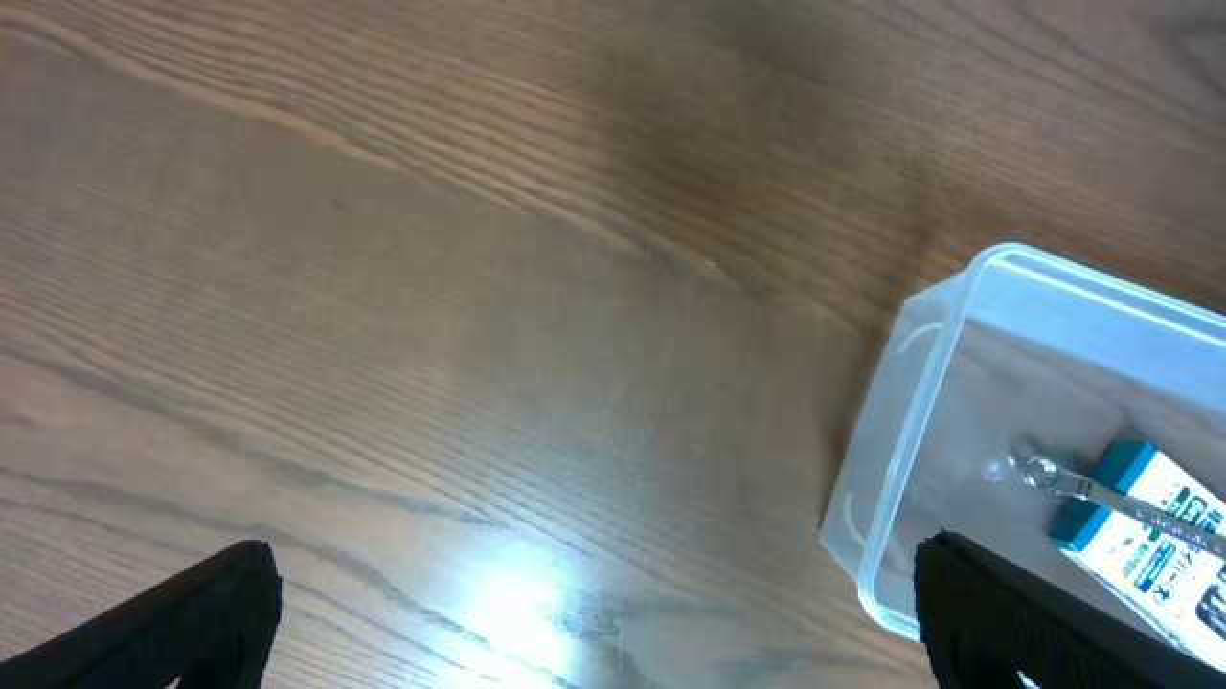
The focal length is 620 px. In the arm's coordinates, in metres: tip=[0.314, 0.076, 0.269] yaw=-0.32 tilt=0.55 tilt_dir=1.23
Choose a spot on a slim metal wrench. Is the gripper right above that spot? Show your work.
Slim metal wrench: at (1044, 475)
Going straight down, the gripper lands at: (609, 444)
Error right in the picture ≈ 0.262 m
Error up in the picture ≈ -0.016 m
Picture right, in the arm's axes = (cos(yaw), sin(yaw)) = (cos(-0.32), sin(-0.32)) = (0.949, -0.315)
Picture up, in the arm's axes = (-sin(yaw), cos(yaw)) = (0.315, 0.949)
Move = error right × picture right + error up × picture up = 0.262 × (0.949, -0.315) + (-0.016) × (0.315, 0.949) = (0.244, -0.098) m
New position = tip + move = (0.314, 0.076) + (0.244, -0.098) = (0.558, -0.022) m
Distance to move = √(0.244² + (-0.098)²) = 0.263 m
Lined up (within 0.02 m)? 0.263 ≥ 0.02, so no
